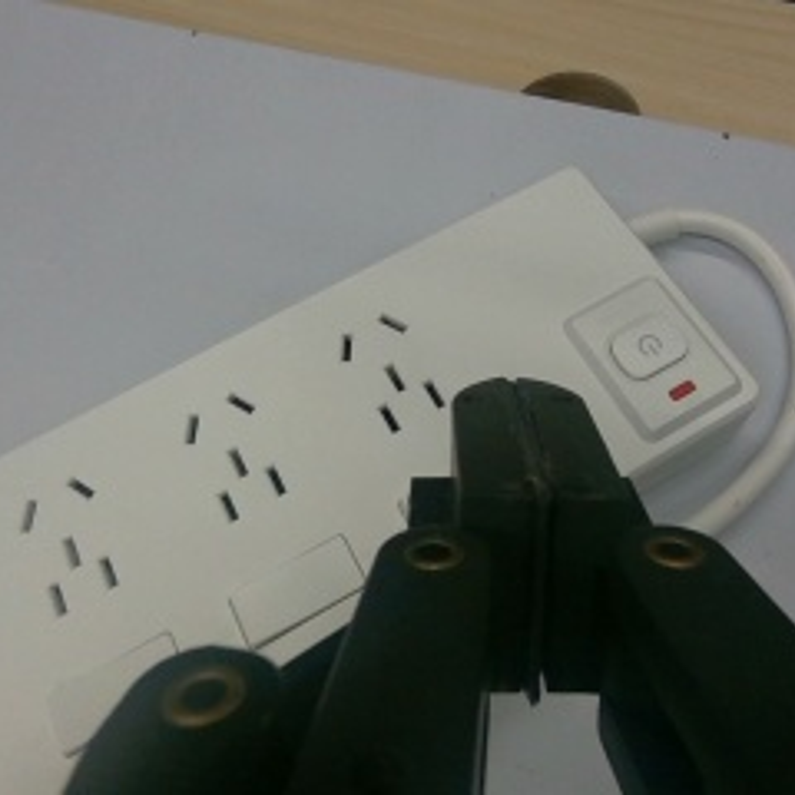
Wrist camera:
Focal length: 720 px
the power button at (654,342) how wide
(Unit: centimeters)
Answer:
Approximately 1.7 centimeters.
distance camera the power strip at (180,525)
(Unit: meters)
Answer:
Approximately 0.171 meters.
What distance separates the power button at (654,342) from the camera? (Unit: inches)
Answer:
Approximately 7.0 inches.
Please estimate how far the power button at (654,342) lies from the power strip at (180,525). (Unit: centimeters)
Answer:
Approximately 12.3 centimeters.
